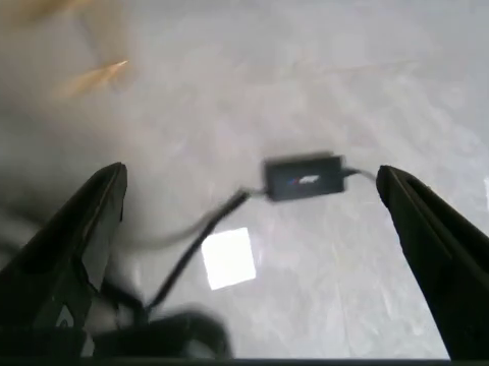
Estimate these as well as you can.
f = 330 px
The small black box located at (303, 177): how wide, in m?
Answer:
0.109 m
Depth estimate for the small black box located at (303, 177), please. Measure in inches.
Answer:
33.7 in
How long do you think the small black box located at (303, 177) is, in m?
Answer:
0.211 m
